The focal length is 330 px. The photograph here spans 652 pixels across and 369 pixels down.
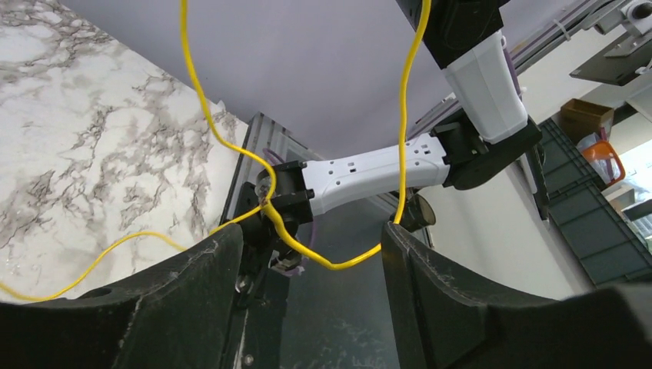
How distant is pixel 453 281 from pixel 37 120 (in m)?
0.51

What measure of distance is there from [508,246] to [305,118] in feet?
6.84

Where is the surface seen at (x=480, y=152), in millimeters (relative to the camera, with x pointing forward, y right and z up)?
(418, 191, 45)

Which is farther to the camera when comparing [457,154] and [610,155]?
[610,155]

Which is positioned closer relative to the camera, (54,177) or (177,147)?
(54,177)

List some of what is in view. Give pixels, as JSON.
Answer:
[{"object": "yellow cable", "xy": [338, 265]}]

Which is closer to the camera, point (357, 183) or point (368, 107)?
point (357, 183)

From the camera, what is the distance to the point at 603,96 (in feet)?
7.37

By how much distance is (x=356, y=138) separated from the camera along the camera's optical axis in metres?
0.78

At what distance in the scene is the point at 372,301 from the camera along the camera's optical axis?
0.65 m

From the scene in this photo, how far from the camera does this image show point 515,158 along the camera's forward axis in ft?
1.38

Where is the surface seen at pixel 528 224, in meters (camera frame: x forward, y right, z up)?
(2.231, 1.347, -0.240)

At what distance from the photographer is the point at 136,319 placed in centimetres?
6.4

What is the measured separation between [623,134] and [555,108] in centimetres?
44.5

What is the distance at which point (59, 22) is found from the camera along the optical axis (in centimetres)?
50.3

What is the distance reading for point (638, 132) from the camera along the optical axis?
2.10 metres

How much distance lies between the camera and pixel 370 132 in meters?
0.77

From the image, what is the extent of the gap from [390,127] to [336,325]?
0.44m
